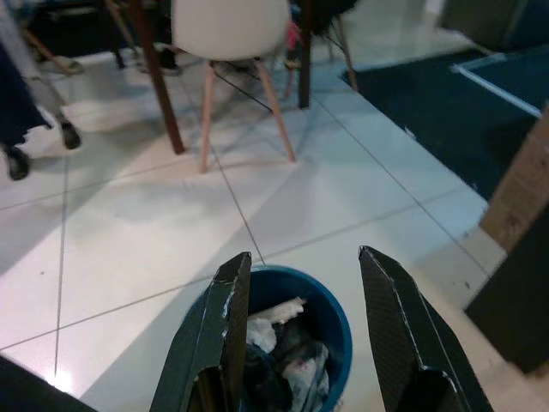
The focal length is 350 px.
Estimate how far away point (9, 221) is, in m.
1.078
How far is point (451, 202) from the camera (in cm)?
113.6
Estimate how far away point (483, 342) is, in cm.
83.2
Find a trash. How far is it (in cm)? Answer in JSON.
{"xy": [260, 332], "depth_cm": 63.6}
